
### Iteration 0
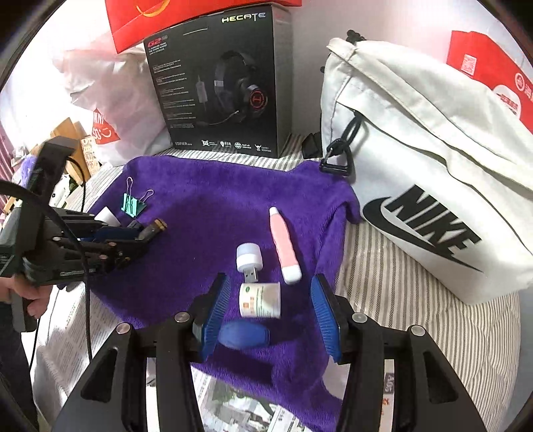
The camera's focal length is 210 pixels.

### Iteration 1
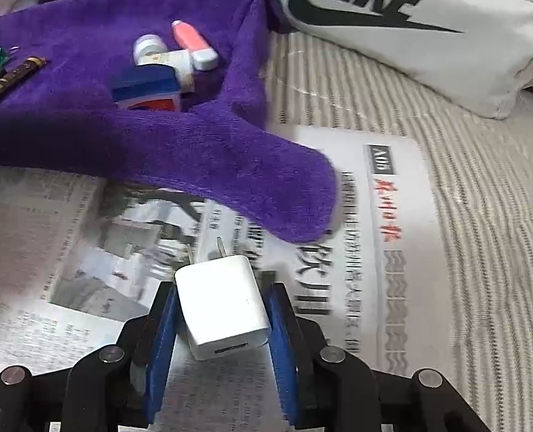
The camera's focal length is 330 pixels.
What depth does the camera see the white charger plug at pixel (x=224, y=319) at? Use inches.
About 4.0 in.

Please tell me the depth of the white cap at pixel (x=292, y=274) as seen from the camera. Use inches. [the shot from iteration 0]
It's about 6.9 in away.

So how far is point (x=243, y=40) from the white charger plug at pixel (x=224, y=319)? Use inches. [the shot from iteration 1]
~6.9 in

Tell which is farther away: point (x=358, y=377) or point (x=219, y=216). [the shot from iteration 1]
Point (x=219, y=216) is deeper.

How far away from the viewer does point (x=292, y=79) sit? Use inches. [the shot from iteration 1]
It's 8.8 in away.

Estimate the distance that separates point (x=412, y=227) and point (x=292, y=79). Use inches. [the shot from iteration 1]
Around 5.4 in.

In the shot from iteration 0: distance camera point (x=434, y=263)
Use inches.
Looks like 6.1 in.

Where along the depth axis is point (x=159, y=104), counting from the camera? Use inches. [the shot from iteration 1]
Maybe 6.2 in.

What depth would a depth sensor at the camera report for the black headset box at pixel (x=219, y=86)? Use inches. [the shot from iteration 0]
Its depth is about 9.1 in.

